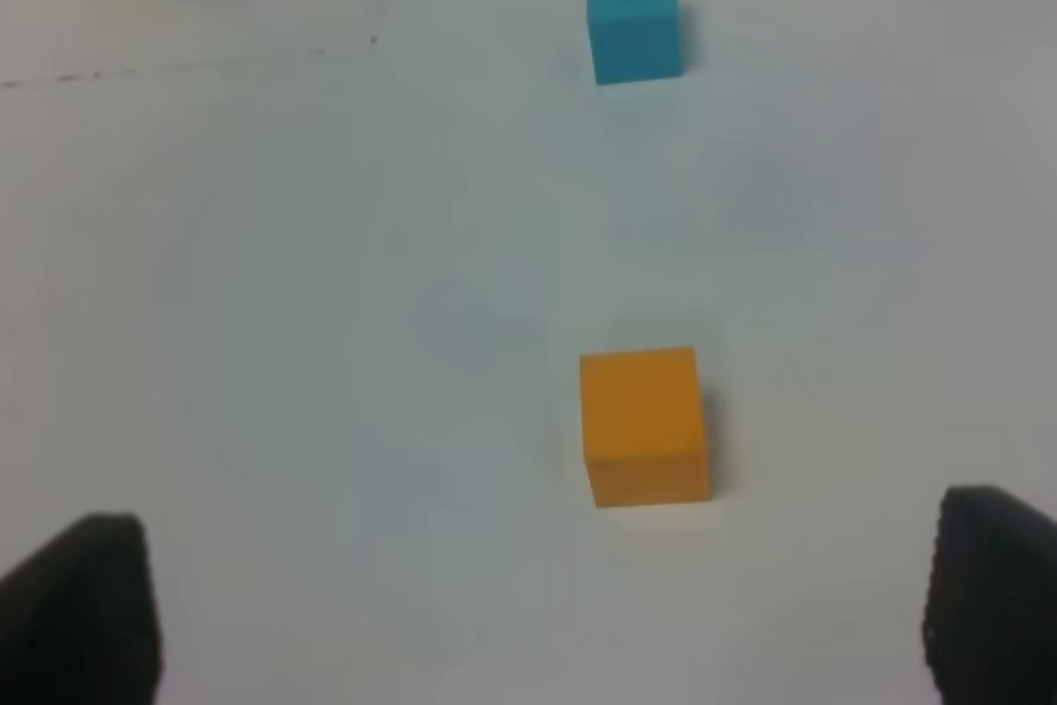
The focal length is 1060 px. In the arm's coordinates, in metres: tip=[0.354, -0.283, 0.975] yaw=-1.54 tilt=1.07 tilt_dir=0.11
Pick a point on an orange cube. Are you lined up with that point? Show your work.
Orange cube: pixel (646, 423)
Going straight down, the gripper lands: below the image
Gap right in the image ≈ 0.019 m
Gap up in the image ≈ 0.134 m
Image right, in the arm's axes = (cos(yaw), sin(yaw)) = (cos(-1.54), sin(-1.54)) = (0.031, -1.000)
Image up, in the arm's axes = (-sin(yaw), cos(yaw)) = (1.000, 0.031)
Move = gap right × image right + gap up × image up = 0.019 × (0.031, -1.000) + 0.134 × (1.000, 0.031) = (0.135, -0.015) m
New position = tip + move = (0.354, -0.283) + (0.135, -0.015) = (0.489, -0.298) m
Length of the move = √(0.135² + (-0.015)²) = 0.136 m
Lined up (within 0.02 m)? 0.136 ≥ 0.02, so no
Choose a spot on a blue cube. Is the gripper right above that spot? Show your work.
Blue cube: pixel (633, 16)
Going straight down, the gripper lands: below the image
Gap right in the image ≈ 0.034 m
Gap up in the image ≈ 0.334 m
Image right, in the arm's axes = (cos(yaw), sin(yaw)) = (cos(-1.54), sin(-1.54)) = (0.031, -1.000)
Image up, in the arm's axes = (-sin(yaw), cos(yaw)) = (1.000, 0.031)
Move = gap right × image right + gap up × image up = 0.034 × (0.031, -1.000) + 0.334 × (1.000, 0.031) = (0.335, -0.024) m
New position = tip + move = (0.354, -0.283) + (0.335, -0.024) = (0.689, -0.307) m
Length of the move = √(0.335² + (-0.024)²) = 0.336 m
Lined up (within 0.02 m)? 0.336 ≥ 0.02, so no
